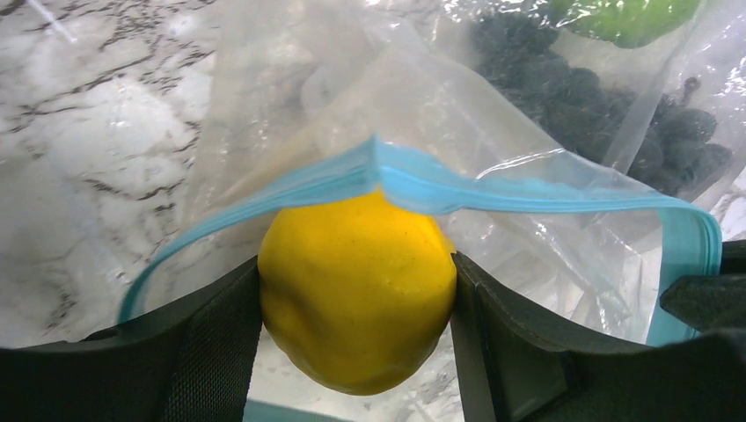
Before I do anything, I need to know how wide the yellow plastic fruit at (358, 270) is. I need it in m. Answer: Maybe 0.064 metres.
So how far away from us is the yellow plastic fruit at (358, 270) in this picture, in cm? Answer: I'd estimate 11.1 centimetres.
